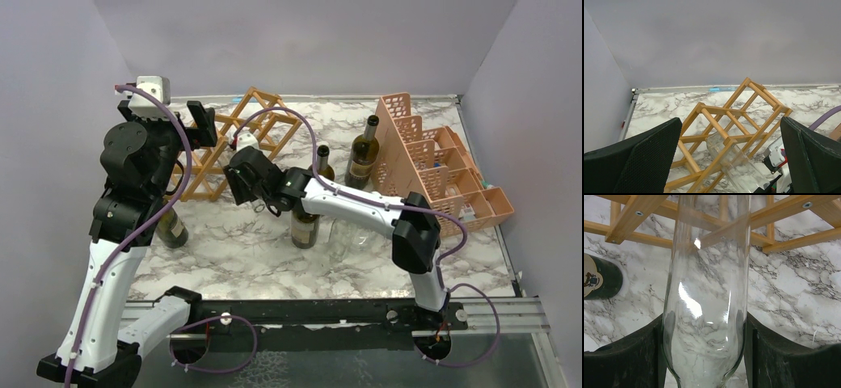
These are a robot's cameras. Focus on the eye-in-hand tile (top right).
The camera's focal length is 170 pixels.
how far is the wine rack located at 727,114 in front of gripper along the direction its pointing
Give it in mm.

200 mm.

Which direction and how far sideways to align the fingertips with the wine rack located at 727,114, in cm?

Left 2.2 cm.

